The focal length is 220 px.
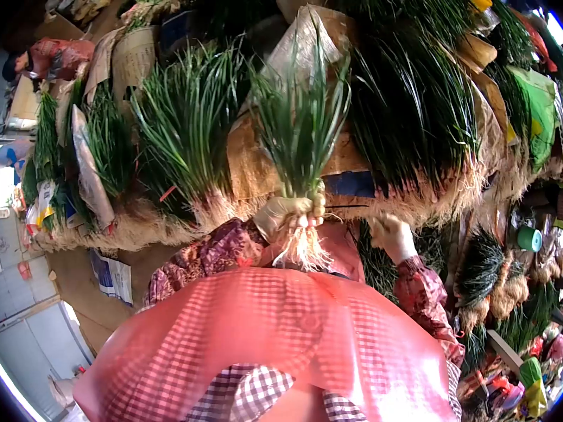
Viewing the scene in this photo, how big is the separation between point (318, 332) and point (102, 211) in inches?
37.10

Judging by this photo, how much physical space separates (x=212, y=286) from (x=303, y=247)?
15.8 cm

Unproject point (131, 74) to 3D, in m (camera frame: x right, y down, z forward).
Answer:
(-0.574, -0.517, 0.548)

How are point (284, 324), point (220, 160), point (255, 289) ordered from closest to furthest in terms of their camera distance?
point (284, 324), point (255, 289), point (220, 160)

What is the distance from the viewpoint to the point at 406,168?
0.47 metres

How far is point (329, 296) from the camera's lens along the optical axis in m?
0.23

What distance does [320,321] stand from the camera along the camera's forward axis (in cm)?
19.2

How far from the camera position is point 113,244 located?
2.915 feet

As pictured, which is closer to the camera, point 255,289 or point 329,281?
point 255,289

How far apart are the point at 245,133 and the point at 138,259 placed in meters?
1.70

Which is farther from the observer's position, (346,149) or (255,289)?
(346,149)

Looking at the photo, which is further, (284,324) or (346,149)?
(346,149)

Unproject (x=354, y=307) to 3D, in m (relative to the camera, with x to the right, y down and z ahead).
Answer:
(0.083, 0.111, 0.221)

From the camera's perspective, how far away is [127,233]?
0.74 meters

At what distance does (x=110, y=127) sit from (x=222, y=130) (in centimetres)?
57.9

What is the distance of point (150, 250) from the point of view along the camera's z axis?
1.50 m

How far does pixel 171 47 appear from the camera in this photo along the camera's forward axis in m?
0.52

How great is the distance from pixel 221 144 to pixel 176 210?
0.32 m

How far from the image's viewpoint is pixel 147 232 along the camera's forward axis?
2.756ft

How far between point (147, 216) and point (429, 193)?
0.95 m

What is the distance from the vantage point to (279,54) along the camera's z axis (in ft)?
1.42

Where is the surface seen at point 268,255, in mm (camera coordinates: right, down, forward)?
(-24, 83, 395)

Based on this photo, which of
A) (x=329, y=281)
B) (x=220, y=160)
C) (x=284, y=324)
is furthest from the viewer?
(x=220, y=160)
